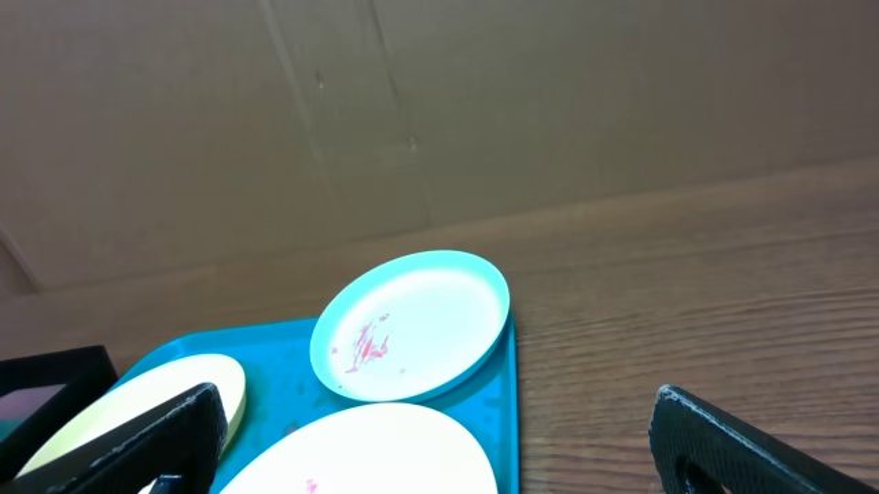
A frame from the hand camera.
**Question:** Hit the tray near 291,400 from its right side, as seen in the image: would it move toward the picture's middle?
1: yes
2: no
**Answer:** 2

**Question:** To push the tray near 291,400 off the farther of the photo's left and right edges, which side of it do I poke, right or left?
1: right
2: left
**Answer:** 2

